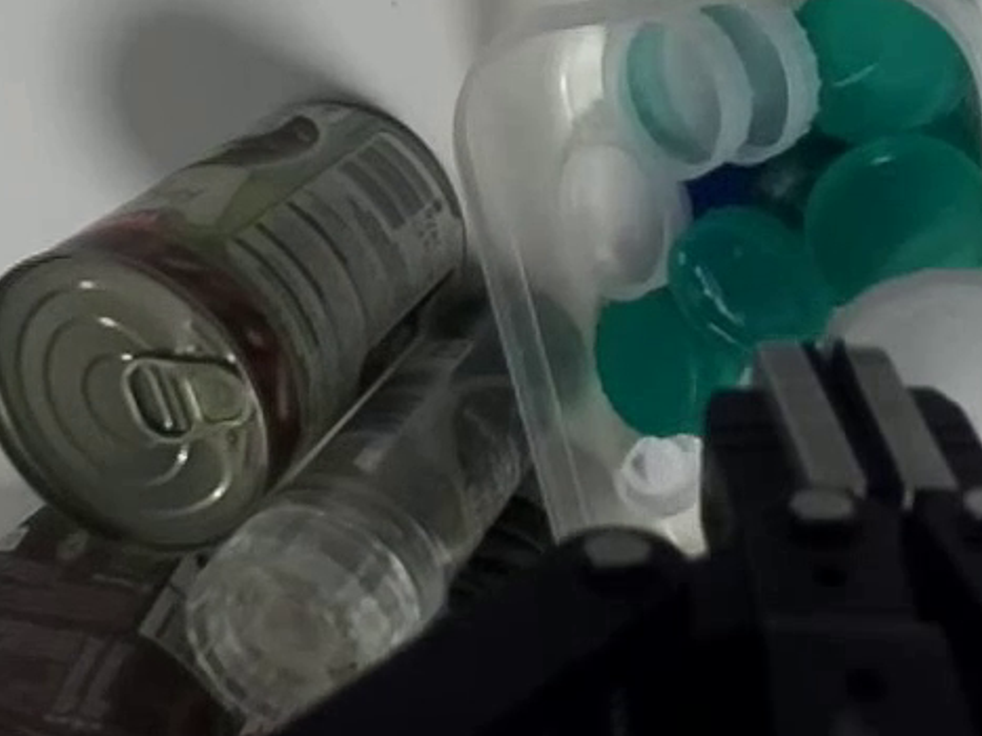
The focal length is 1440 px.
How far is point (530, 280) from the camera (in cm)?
38.8
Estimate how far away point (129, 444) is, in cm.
31.8
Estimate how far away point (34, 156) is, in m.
0.434
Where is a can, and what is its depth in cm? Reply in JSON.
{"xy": [188, 339], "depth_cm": 30.0}
